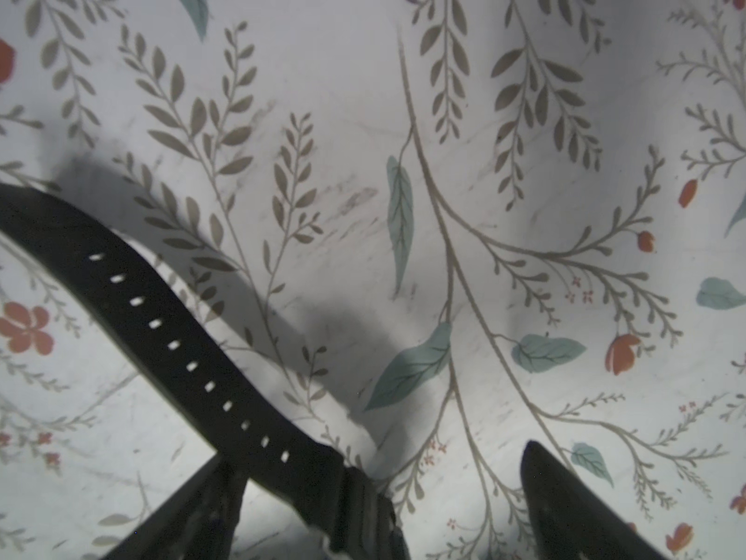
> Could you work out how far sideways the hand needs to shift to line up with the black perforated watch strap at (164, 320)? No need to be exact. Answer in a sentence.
The left-right offset of the black perforated watch strap at (164, 320) with respect to the end effector is 6 cm left.
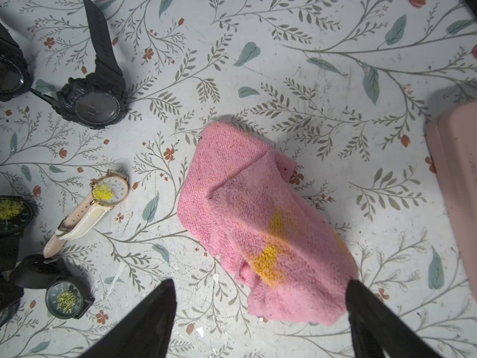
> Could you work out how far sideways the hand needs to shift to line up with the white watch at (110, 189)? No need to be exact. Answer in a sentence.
The left-right offset of the white watch at (110, 189) with respect to the end effector is 16 cm left.
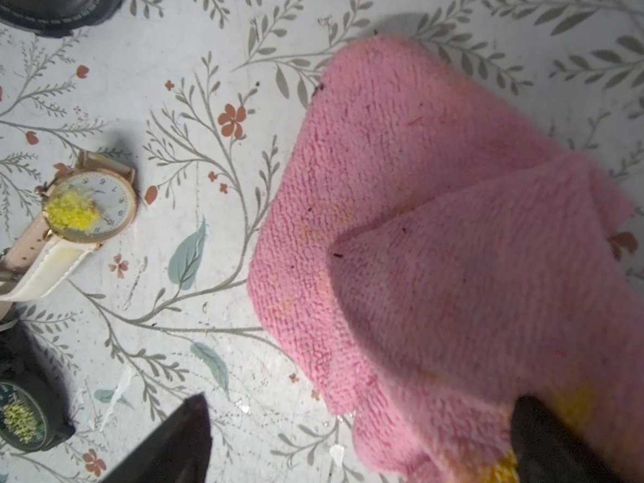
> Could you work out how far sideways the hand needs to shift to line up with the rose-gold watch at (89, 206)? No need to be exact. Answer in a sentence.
The left-right offset of the rose-gold watch at (89, 206) with respect to the end effector is 11 cm left.
